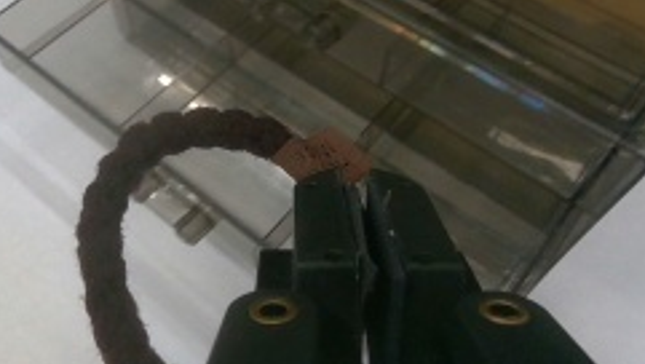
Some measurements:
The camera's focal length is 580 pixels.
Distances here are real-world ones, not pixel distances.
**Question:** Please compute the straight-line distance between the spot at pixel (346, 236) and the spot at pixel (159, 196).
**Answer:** 131 mm

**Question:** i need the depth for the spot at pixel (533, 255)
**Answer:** 189 mm

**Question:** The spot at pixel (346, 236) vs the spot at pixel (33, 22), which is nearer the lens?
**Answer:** the spot at pixel (346, 236)

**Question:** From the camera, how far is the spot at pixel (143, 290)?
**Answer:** 232 mm

